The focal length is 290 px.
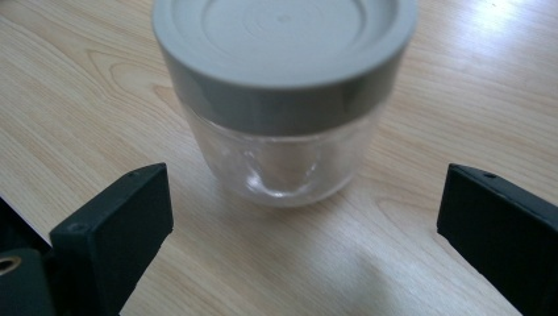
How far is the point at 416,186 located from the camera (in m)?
0.15

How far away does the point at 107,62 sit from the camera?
20.5 cm

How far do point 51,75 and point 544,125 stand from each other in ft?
1.04

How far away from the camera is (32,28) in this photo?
0.23 m

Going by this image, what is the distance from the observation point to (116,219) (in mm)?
64

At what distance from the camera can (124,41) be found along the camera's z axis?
0.22 m

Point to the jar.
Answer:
(283, 104)

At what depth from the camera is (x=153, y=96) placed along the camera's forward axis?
0.19 metres

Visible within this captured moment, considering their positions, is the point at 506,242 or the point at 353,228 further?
the point at 353,228

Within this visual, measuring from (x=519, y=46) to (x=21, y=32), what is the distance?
1.239 ft

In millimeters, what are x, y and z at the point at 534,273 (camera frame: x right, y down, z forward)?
(56, 25, 62)

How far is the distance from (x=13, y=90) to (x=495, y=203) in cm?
26.9

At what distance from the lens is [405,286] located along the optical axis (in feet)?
0.40

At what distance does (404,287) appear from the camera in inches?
4.80

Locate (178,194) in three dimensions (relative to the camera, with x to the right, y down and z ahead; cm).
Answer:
(-5.2, 1.9, 14.8)

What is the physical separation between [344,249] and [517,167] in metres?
0.11

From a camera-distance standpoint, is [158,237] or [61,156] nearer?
[158,237]
